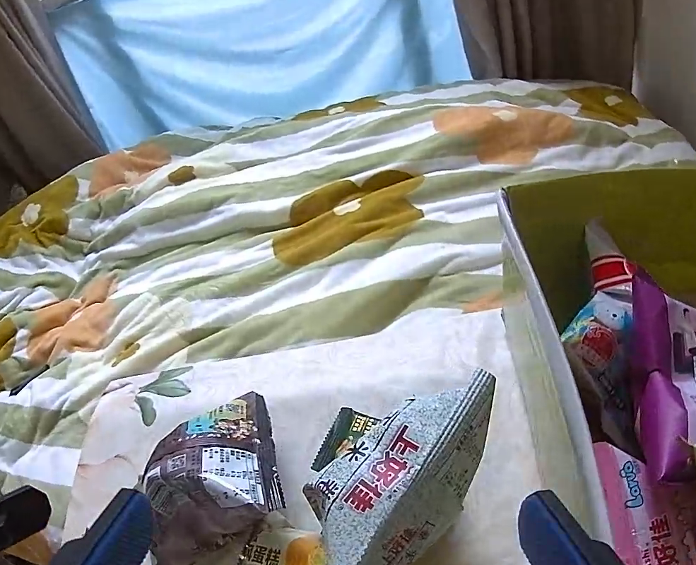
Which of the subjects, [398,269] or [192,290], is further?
[192,290]

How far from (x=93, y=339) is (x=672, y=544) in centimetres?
89.2

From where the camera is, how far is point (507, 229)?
0.228 meters

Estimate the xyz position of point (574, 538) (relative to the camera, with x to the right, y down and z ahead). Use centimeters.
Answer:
(5.2, 5.4, 7.5)

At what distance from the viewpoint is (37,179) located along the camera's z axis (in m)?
1.225

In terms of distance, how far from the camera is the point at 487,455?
0.257m

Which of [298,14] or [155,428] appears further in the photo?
[298,14]

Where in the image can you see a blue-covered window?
(248, 32)

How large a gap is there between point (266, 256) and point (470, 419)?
0.604m

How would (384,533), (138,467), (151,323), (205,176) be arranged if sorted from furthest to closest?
(205,176), (151,323), (138,467), (384,533)

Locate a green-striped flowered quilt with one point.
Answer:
[262,244]

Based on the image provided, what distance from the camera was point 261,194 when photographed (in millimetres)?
852

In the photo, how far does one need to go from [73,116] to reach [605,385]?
1524mm

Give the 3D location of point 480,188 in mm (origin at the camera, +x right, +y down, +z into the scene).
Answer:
(233, -175, 743)

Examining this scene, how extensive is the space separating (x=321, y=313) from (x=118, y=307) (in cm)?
44.9

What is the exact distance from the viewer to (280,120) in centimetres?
116.2

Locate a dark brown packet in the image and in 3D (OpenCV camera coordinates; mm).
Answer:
(213,462), at (-76, 99, 219)

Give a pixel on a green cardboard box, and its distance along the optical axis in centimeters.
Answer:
[538, 328], 19.2 centimeters

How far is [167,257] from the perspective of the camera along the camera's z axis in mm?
835

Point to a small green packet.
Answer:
[350, 431]

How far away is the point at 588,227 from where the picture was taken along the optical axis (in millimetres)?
256

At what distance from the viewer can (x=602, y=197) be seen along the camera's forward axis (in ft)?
0.821
